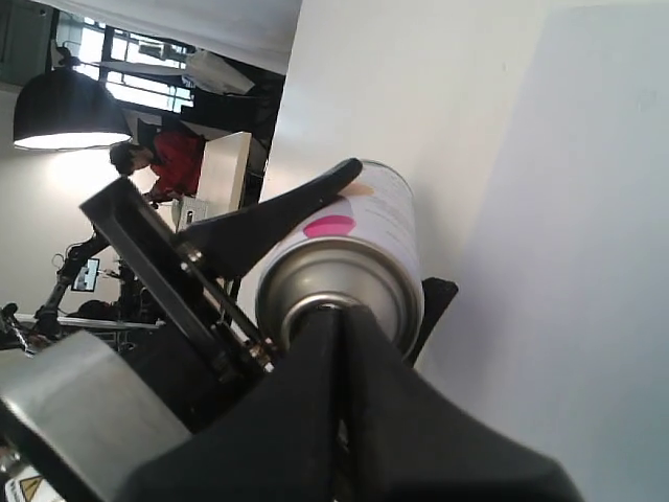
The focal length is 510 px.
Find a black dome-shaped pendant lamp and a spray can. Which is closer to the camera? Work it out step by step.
Black dome-shaped pendant lamp: pixel (66, 110), depth: about 290.8 cm
Spray can: pixel (351, 255), depth: about 13.7 cm
Comparison: 13.7 < 290.8
Answer: spray can
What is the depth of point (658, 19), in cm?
18.4
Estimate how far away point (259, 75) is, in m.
2.855
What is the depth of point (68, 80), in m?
2.958
